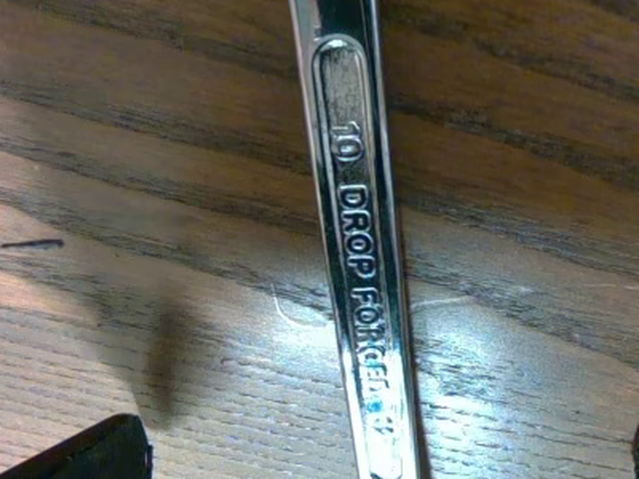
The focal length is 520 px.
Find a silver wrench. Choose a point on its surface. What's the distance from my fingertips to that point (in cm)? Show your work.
Where the fingertips would meet: pixel (388, 447), depth ≈ 9.5 cm
Silver wrench: pixel (334, 13), depth ≈ 6.1 cm
Ahead = object depth - fingertip depth = 6.1 - 9.5 = -3.4 cm
Right of the fingertips ≈ -0.6 cm
Down from the fingertips ≈ -6.3 cm
Total distance = √(ahead² + right² + down²) = √((-3.4)² + (-0.6)² + (-6.3)²) = 7.2 cm
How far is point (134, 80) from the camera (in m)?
0.069
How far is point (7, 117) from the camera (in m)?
0.073
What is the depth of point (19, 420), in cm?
10.4
